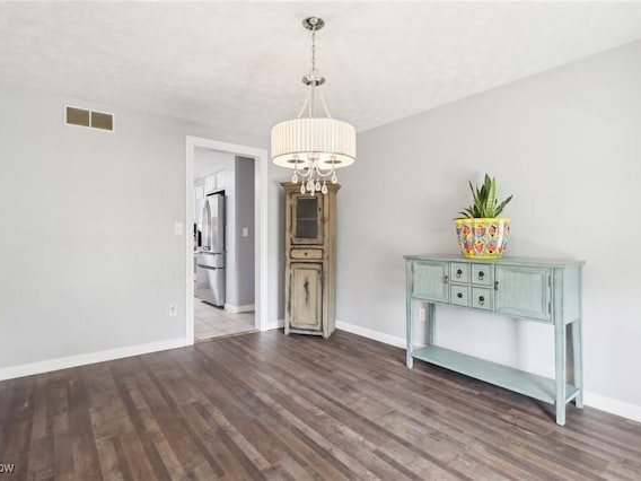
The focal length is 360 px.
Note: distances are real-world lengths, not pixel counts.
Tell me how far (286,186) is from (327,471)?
9.63 ft

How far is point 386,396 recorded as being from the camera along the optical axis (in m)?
2.58

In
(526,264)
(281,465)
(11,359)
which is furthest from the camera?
(11,359)

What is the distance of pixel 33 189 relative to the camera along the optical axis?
2901 mm

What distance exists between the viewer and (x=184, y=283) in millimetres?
3695

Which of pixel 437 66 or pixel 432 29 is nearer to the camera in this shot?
pixel 432 29

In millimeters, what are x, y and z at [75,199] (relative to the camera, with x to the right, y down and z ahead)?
(-2164, -363, 3086)

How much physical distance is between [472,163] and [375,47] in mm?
1391

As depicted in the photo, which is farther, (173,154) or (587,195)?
(173,154)

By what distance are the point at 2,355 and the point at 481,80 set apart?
4365 mm

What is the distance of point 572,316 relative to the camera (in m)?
2.35

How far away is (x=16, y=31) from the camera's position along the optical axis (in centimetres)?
206

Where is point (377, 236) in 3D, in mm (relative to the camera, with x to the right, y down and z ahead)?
(628, -44, 3957)

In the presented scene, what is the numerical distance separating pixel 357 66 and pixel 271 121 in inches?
57.1

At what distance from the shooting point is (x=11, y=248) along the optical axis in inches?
111

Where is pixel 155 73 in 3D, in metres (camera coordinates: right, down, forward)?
(-1.23, -1.23, 2.61)

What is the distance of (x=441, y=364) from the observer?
2918 mm

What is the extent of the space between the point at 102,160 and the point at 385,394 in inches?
124

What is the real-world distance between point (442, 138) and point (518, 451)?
8.21 feet

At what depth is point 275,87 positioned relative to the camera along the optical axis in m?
2.88

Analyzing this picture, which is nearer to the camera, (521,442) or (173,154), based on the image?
(521,442)

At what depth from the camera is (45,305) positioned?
296 cm

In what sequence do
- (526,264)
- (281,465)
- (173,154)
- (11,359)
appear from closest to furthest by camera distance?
(281,465) < (526,264) < (11,359) < (173,154)
